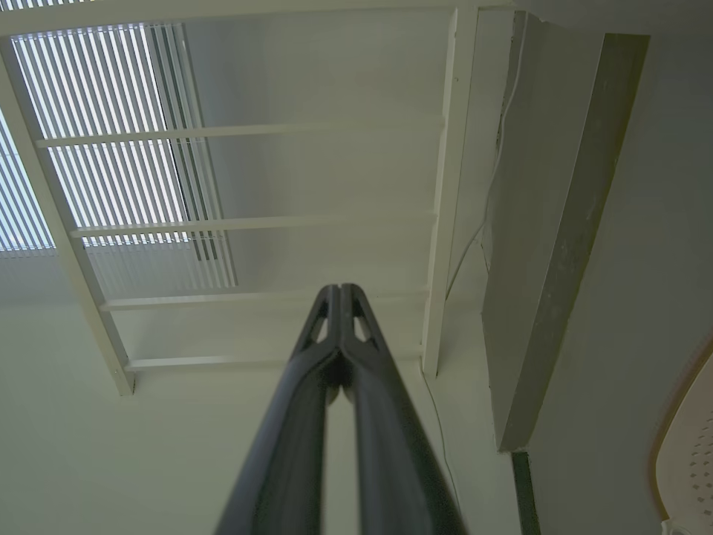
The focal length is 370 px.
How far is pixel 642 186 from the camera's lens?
579 mm

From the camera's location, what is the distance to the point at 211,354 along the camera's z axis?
0.990 meters

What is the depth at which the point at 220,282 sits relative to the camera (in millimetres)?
1071

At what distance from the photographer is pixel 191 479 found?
87.9 centimetres

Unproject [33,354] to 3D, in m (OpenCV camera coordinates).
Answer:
(-0.946, 0.257, 0.969)

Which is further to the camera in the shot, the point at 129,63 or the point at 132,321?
the point at 132,321

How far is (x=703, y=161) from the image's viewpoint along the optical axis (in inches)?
18.82

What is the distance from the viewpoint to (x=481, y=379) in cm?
102.4

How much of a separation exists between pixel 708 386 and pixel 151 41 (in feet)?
3.301

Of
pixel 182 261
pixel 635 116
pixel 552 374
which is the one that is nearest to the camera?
pixel 635 116

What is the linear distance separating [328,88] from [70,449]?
1162 millimetres

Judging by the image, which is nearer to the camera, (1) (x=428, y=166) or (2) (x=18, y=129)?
(2) (x=18, y=129)

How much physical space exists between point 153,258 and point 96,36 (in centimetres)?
57.1

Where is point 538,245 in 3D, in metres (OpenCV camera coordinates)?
(0.364, -0.044, 0.750)

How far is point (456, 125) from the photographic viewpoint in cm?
70.4

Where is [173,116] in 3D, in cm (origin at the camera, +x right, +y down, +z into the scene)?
(-40.7, -33.8, 77.1)

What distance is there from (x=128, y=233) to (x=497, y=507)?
1118 mm

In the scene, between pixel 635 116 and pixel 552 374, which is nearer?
pixel 635 116

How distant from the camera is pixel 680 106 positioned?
0.503 metres

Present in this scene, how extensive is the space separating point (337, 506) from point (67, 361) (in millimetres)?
852

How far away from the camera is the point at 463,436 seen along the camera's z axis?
97.6 centimetres

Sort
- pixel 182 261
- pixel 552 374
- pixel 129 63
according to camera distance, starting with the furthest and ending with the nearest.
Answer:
pixel 182 261
pixel 552 374
pixel 129 63

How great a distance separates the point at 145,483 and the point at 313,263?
0.725 m
